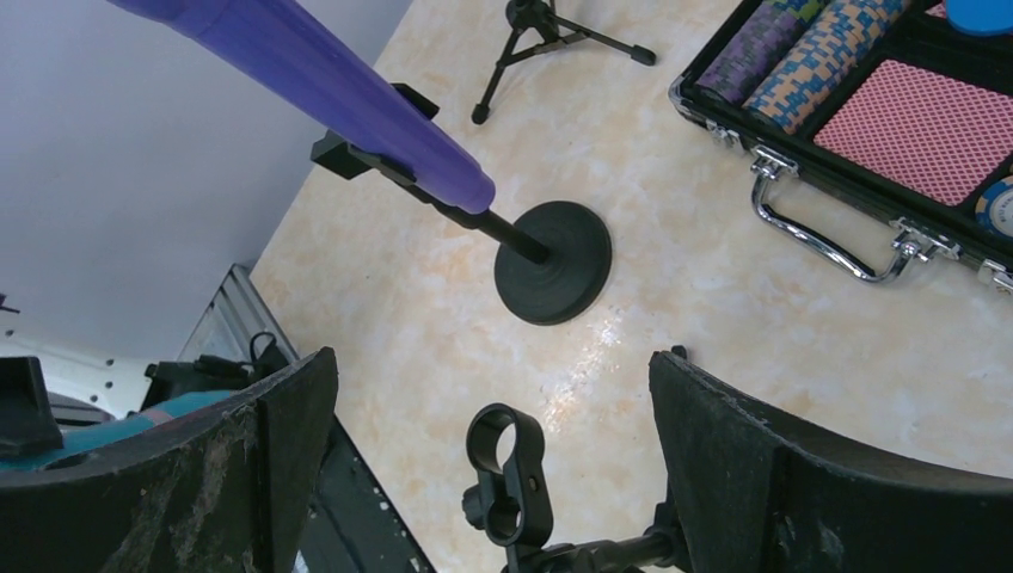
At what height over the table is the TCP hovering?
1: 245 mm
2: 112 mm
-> 1
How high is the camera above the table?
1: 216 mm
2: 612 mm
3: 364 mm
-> 3
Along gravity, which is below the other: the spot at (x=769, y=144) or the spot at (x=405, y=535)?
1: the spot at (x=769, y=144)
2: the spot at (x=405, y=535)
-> 2
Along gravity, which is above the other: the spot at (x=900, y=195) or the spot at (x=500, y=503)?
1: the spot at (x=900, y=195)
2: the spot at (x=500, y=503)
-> 2
